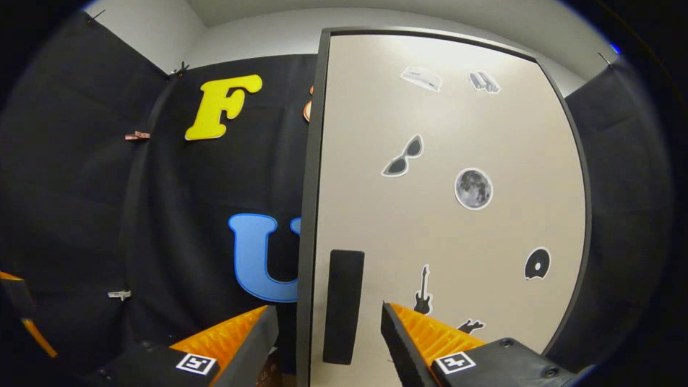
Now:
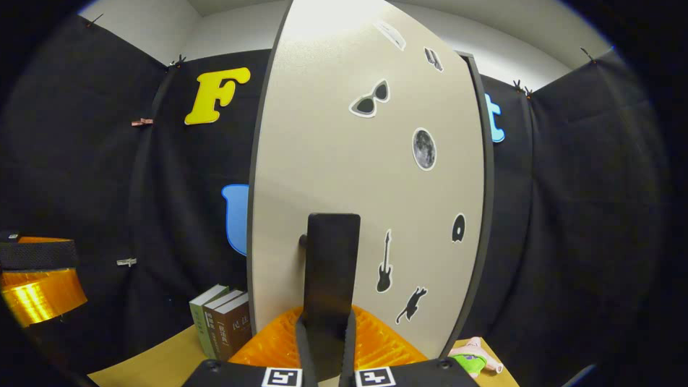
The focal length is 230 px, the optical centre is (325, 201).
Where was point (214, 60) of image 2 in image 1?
[220, 67]
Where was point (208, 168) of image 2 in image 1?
[212, 193]
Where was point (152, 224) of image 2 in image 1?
[148, 254]
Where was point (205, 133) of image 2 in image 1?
[209, 151]
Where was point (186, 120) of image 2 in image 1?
[187, 135]
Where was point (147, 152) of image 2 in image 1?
[143, 171]
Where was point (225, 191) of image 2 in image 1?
[233, 221]
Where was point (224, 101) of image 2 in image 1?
[231, 113]
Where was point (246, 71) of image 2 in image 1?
[257, 78]
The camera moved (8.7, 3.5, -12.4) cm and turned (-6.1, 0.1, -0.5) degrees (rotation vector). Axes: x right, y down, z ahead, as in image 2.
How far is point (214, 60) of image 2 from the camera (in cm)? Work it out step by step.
Same point in image 1: (220, 67)
Lens distortion: too large to triangulate
Estimated depth ≈ 85.0 cm
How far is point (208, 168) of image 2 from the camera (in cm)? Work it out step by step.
Same point in image 1: (212, 193)
Lens distortion: too large to triangulate
Estimated depth ≈ 82.7 cm
